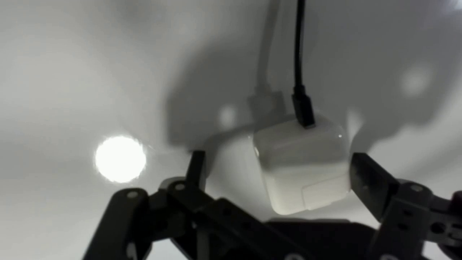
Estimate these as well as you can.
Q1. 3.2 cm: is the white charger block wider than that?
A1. Yes

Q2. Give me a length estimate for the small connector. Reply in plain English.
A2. I make the small connector about 2.2 cm.

